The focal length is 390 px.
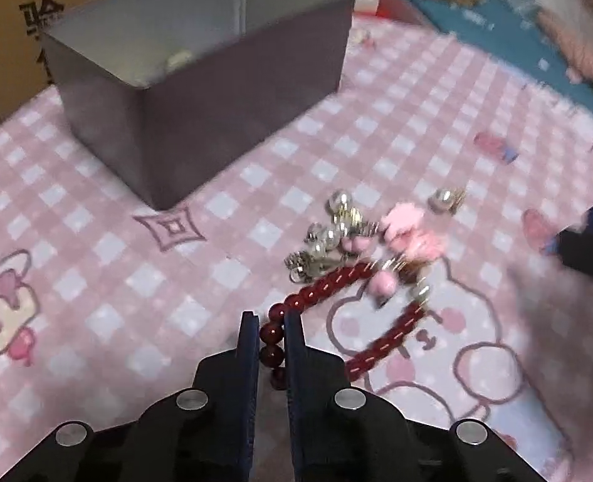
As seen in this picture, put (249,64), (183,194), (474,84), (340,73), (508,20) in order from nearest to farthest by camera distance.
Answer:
(249,64) < (183,194) < (340,73) < (474,84) < (508,20)

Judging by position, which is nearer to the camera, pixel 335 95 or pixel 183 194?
pixel 183 194

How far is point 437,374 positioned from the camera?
142mm

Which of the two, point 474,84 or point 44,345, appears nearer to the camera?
point 44,345

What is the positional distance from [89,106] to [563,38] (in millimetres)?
1573

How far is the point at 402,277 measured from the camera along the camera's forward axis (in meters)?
0.163

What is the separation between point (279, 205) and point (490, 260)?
0.107m

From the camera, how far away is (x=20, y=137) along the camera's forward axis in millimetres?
186

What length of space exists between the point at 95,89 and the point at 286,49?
87 mm

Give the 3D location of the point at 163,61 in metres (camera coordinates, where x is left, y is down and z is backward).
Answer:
(0.084, -0.116, -0.220)

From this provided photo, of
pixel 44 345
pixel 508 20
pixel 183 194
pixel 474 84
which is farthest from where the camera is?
pixel 508 20

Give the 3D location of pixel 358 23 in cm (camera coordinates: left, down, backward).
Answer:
(-5.6, -18.7, -29.6)

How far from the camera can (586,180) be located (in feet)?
0.737

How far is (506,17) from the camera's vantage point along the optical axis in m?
1.168

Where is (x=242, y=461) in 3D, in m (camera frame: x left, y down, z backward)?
(0.010, 0.044, -0.067)

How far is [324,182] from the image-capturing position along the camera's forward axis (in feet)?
0.618

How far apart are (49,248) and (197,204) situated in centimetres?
7.3

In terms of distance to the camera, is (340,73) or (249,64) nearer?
(249,64)

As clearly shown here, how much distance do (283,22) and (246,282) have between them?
0.368 feet

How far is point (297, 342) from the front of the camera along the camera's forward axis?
104mm

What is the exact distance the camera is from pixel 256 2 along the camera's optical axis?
22.7cm

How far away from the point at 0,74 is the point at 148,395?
3.036 ft

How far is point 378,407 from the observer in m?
0.076
